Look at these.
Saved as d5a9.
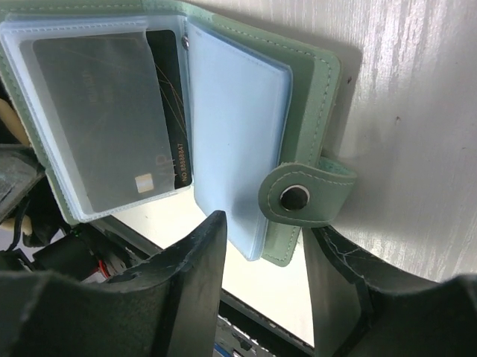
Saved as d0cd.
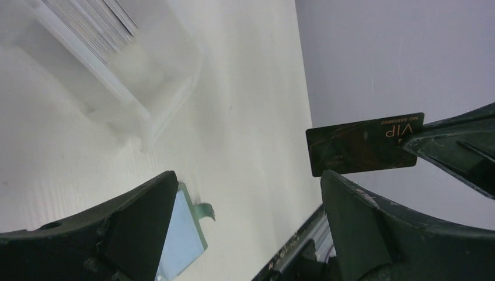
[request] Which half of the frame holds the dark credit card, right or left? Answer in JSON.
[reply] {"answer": "right"}
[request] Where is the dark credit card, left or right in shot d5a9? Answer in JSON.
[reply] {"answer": "left"}
